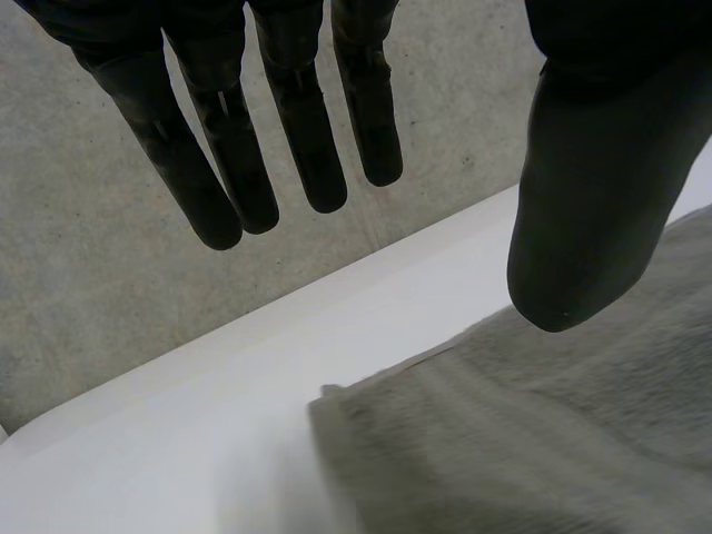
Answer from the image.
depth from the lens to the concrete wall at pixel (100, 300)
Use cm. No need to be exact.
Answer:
The concrete wall at pixel (100, 300) lies at roughly 60 centimetres from the camera.
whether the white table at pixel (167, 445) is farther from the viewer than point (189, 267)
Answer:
No
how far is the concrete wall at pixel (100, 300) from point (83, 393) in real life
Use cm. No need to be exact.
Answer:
Going straight from point (83, 393) to the concrete wall at pixel (100, 300) covers 13 centimetres.
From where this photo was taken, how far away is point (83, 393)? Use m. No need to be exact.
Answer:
Point (83, 393) appears at a camera distance of 0.60 metres.
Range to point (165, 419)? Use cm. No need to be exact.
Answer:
Point (165, 419) appears at a camera distance of 43 centimetres.
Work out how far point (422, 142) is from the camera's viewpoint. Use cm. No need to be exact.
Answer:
In camera coordinates, point (422, 142) has a depth of 72 centimetres.
